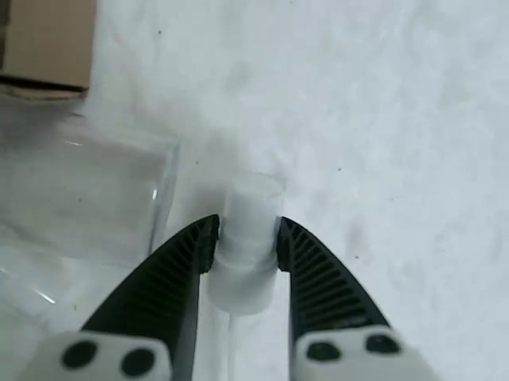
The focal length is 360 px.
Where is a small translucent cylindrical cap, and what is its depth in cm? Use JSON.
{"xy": [244, 267], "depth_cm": 13.0}
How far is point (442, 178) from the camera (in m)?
0.147
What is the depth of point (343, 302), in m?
0.096
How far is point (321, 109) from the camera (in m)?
0.142
